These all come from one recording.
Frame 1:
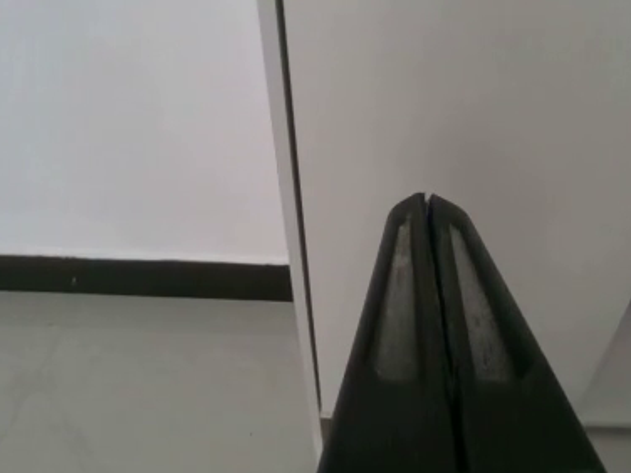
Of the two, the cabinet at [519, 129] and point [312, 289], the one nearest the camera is the cabinet at [519, 129].
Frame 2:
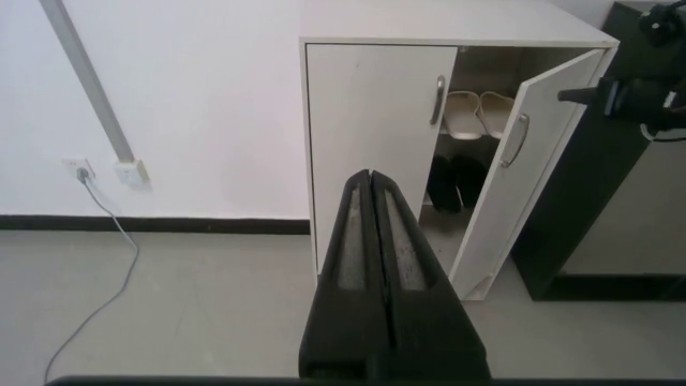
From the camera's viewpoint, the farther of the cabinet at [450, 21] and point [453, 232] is point [453, 232].
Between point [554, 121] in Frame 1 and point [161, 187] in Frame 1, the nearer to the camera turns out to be point [554, 121] in Frame 1.
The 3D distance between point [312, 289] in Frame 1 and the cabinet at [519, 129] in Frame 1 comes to 8.0 inches.
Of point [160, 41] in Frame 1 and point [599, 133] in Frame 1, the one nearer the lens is point [599, 133] in Frame 1.
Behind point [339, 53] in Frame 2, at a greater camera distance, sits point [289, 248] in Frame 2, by 28.8 inches.
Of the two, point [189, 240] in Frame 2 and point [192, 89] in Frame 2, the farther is point [189, 240] in Frame 2.
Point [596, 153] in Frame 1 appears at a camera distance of 13.3 inches.
